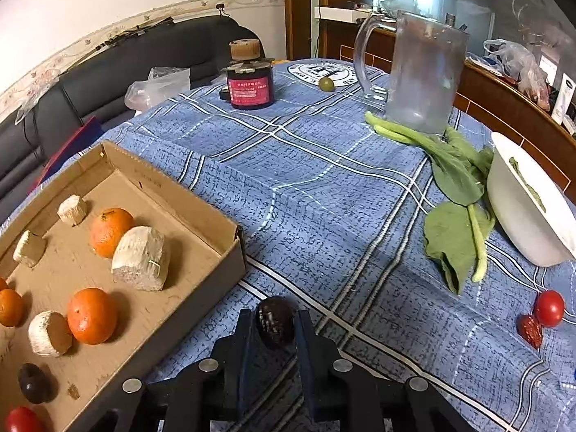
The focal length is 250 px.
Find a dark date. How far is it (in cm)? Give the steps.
Position in the image: (274, 326)
Endpoints: (273, 296), (275, 349)
Apparent span = √((275 − 273)² + (349 − 296)²) = 53 px
True span ≈ 2.6 cm
Depth = focal length × true span / apparent span = 250 × 2.6 / 53 = 12.3 cm
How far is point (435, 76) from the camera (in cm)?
16.4
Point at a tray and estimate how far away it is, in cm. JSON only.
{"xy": [230, 251], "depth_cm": 11.3}
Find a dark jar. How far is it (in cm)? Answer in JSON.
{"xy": [250, 78], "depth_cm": 24.1}
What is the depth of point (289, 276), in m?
0.15
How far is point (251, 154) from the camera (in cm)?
21.4
